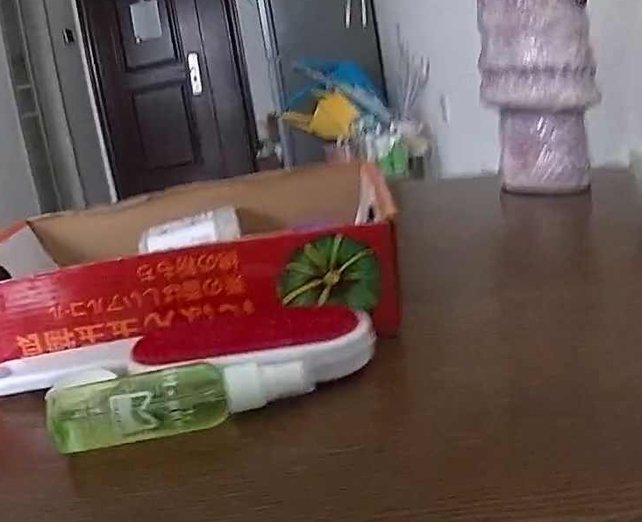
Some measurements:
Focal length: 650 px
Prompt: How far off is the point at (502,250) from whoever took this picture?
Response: Approximately 50.2 cm.

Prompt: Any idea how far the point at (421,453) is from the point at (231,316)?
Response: Somewhere around 14.7 cm.

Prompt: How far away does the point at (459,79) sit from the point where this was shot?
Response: 180.2 cm, roughly.

